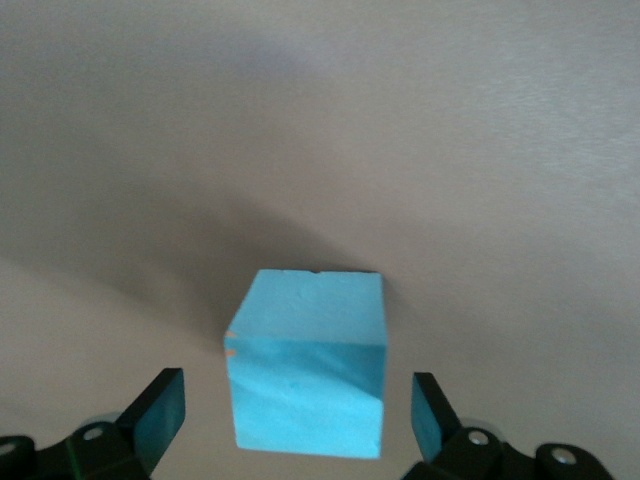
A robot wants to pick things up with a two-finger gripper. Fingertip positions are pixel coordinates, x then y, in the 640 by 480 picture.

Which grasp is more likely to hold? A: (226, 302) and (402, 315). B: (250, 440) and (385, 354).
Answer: A

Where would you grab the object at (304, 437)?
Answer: [[214, 330], [419, 328]]

